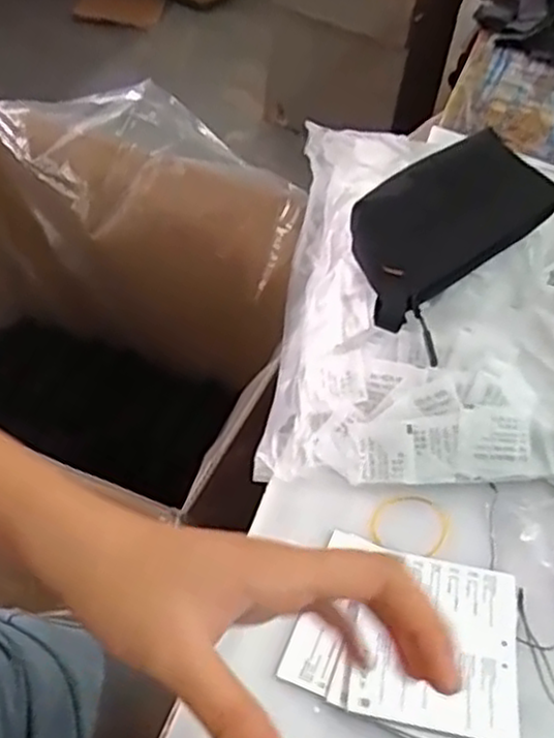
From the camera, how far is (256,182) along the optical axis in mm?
997

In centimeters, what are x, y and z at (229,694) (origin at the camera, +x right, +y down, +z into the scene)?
(-1.5, 10.1, 23.0)

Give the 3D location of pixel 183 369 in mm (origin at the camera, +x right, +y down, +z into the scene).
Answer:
(-152, 1, 1232)

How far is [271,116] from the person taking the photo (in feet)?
7.53

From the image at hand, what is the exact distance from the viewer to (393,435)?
0.48 metres

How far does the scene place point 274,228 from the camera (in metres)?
1.00

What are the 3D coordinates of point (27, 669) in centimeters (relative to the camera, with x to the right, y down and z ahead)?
(-14.6, 17.6, 43.3)

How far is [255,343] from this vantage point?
1114 millimetres

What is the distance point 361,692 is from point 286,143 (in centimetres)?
207.3

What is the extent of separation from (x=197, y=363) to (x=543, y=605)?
830mm

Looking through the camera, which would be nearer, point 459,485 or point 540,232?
point 459,485

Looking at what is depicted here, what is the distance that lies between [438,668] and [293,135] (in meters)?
2.15

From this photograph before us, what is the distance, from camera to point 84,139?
1.02 metres

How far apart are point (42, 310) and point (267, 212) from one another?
1.600 feet

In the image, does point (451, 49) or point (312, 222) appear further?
point (451, 49)

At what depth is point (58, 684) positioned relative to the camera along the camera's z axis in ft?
1.43

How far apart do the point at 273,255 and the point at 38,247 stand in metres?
0.40

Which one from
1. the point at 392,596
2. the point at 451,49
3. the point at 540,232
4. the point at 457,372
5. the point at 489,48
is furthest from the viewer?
the point at 451,49

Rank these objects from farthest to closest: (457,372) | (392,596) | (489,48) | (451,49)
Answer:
(451,49), (489,48), (457,372), (392,596)

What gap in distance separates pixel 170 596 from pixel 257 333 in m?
0.86

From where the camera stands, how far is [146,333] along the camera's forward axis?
120.7 cm

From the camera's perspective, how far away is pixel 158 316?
1.16 m

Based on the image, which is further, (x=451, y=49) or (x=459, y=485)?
(x=451, y=49)
